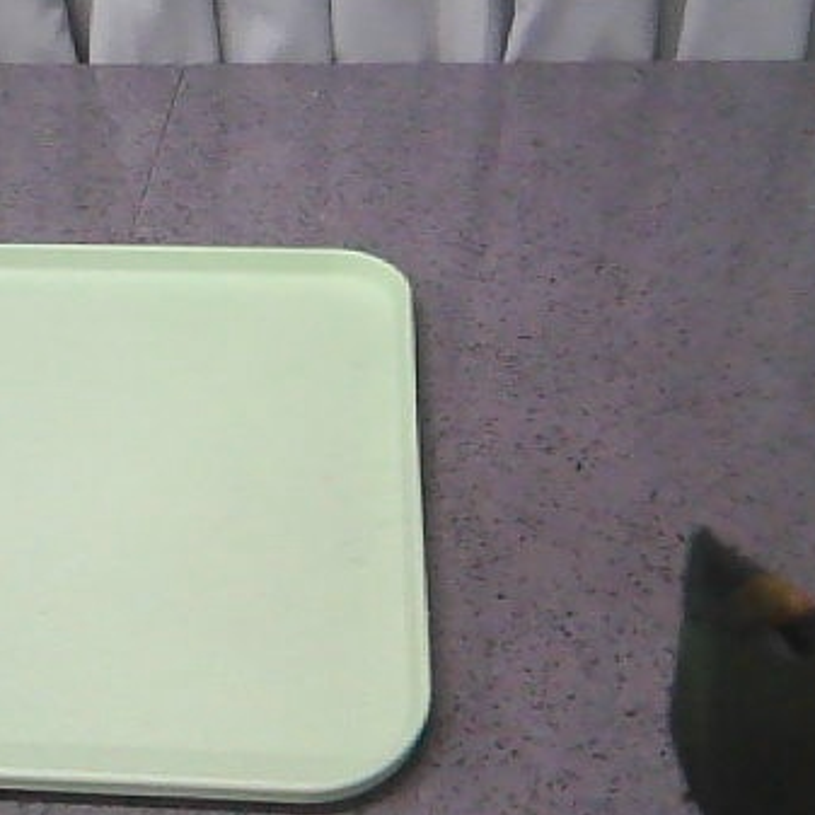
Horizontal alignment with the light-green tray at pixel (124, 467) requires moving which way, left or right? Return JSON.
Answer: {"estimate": "left"}
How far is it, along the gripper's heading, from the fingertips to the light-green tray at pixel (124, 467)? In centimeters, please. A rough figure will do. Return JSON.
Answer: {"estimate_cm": 28}
